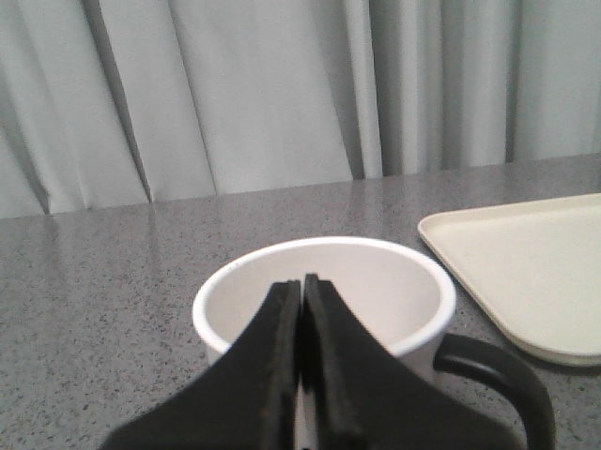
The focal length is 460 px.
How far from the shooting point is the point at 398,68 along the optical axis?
0.62 metres

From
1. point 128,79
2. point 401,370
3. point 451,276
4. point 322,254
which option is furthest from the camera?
point 128,79

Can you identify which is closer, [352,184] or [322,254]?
[322,254]

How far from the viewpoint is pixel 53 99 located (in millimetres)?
572

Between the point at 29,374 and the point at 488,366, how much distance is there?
0.28m

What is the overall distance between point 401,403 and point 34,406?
0.875ft

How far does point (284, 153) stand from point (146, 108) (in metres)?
0.18

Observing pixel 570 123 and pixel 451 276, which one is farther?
pixel 570 123

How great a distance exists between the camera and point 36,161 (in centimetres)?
60.6

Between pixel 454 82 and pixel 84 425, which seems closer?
pixel 84 425

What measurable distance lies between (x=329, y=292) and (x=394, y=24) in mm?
564

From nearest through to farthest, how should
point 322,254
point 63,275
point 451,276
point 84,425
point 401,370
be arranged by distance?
point 401,370 < point 322,254 < point 84,425 < point 451,276 < point 63,275

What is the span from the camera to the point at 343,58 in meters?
0.60

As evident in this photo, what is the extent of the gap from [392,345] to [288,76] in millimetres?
501

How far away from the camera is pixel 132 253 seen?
1.511ft

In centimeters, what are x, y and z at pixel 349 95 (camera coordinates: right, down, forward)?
(6.5, -14.7, 61.9)

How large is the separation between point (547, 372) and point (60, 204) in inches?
23.60

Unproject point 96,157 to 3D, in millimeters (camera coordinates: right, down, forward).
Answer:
(-265, -60, 599)

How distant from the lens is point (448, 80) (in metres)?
0.64

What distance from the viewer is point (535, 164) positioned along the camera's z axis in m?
0.61

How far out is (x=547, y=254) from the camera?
36.3 cm

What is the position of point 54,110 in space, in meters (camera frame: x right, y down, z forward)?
(-0.310, -0.119, 0.585)

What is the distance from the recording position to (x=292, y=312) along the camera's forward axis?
10.2 centimetres
